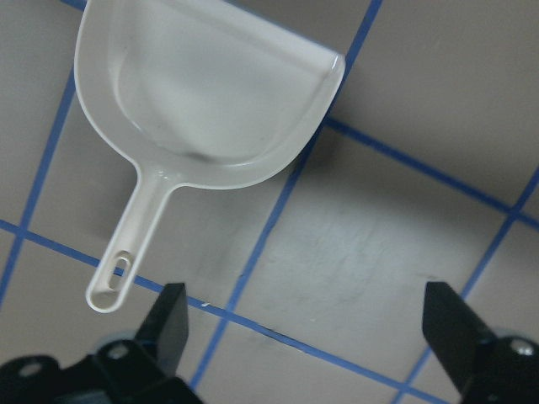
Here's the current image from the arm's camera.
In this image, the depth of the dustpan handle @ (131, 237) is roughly 0.327 m.
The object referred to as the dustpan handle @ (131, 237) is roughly 0.125 m long.
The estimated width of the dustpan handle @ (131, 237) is 0.029 m.
